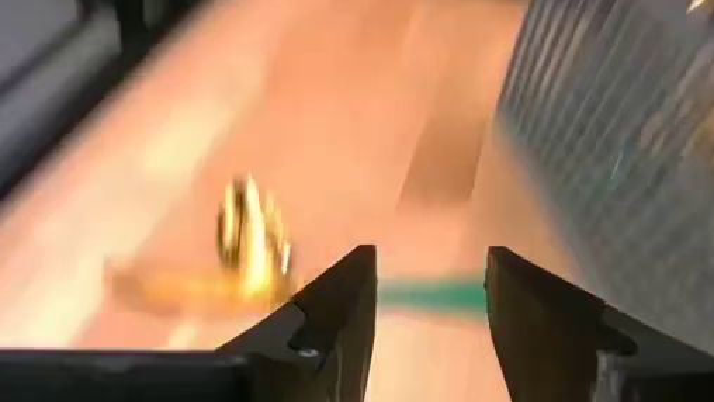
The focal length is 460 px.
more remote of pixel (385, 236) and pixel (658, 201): pixel (385, 236)
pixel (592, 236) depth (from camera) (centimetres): 26.4
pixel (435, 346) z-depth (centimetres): 25.0
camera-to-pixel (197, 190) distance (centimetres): 31.1
